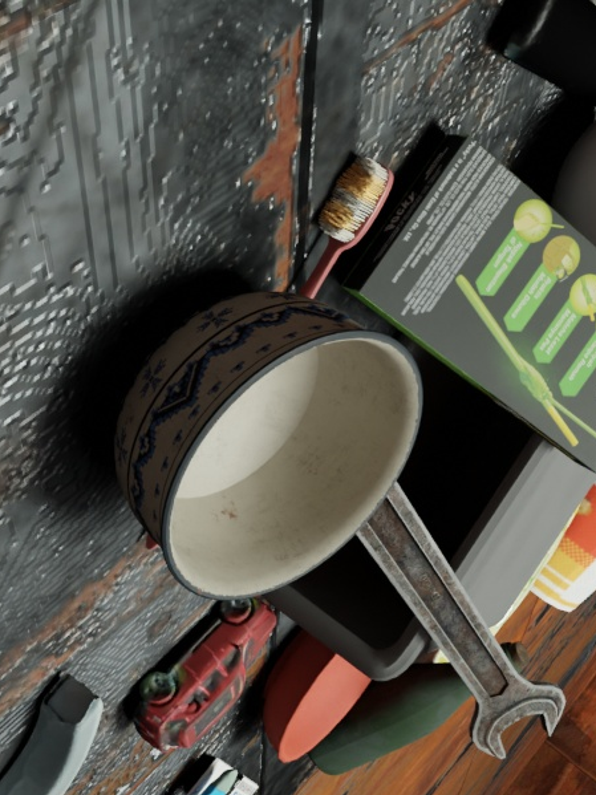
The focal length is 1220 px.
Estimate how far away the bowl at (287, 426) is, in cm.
44.9
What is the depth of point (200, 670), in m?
0.60
